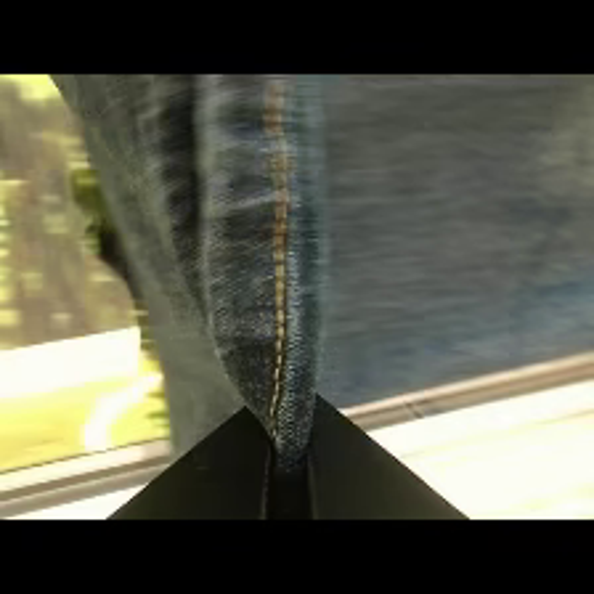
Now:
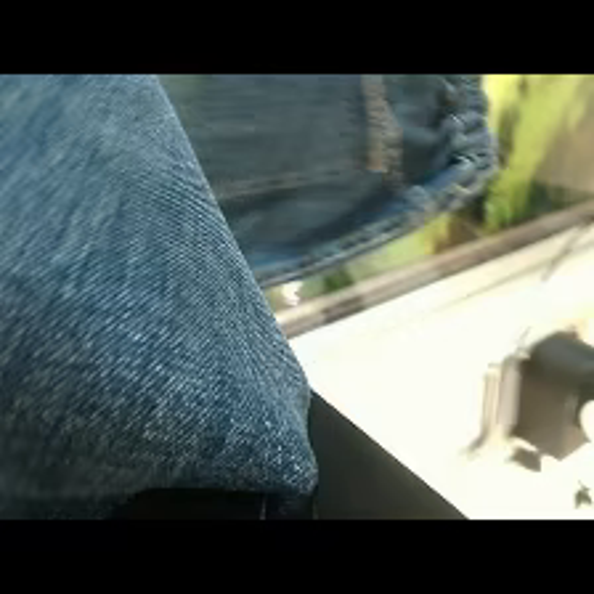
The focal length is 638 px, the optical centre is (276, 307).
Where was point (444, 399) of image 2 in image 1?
out of view
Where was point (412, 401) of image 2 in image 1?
out of view
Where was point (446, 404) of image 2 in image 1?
out of view
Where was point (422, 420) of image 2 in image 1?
out of view
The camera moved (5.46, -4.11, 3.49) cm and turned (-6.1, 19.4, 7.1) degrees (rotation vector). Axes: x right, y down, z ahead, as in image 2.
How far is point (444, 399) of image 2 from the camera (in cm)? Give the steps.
Match in image 1: out of view, so can't triangulate
Depth by eye ≈ 67.8 cm
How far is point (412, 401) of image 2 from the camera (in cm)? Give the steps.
Match in image 1: out of view, so can't triangulate
Depth by eye ≈ 64.9 cm
